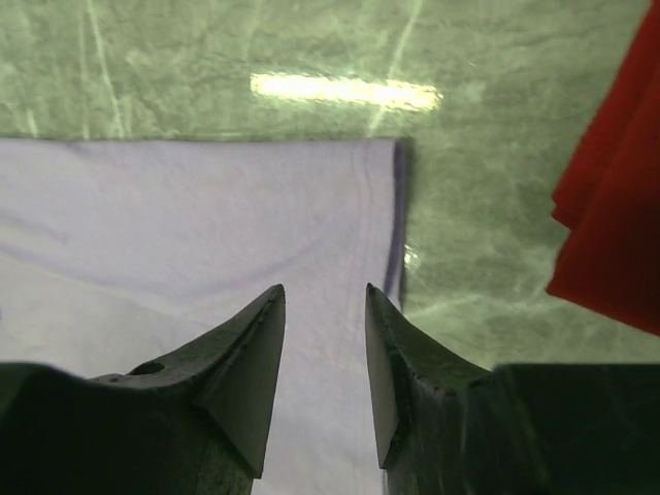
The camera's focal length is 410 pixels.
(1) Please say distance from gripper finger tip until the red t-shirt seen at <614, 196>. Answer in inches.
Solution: 3.8
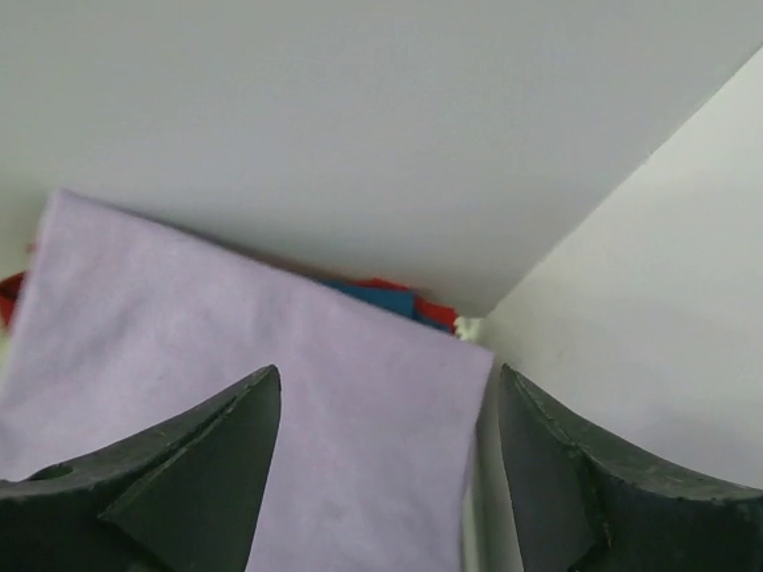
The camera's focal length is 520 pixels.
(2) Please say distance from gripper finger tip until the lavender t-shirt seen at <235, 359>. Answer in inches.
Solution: 6.0
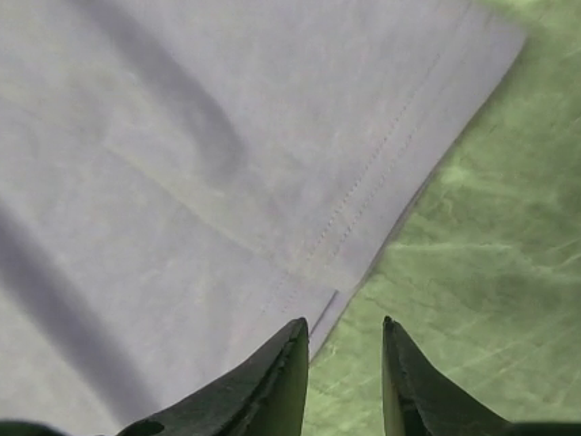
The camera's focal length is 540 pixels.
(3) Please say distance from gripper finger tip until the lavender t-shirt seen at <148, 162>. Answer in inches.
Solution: 3.7
